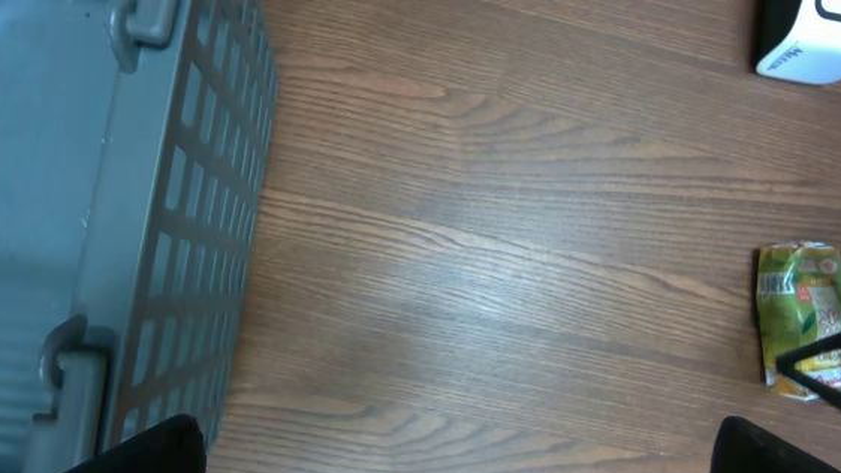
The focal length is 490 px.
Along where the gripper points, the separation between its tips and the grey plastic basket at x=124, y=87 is 11 centimetres.
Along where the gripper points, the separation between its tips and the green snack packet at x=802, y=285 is 30 centimetres.
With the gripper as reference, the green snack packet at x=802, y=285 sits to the right.
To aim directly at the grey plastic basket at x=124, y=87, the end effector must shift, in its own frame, up.
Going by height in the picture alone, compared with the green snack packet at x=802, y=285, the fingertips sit lower.
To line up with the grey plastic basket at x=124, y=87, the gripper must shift left.
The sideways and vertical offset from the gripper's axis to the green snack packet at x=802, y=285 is 31 centimetres right and 12 centimetres down.
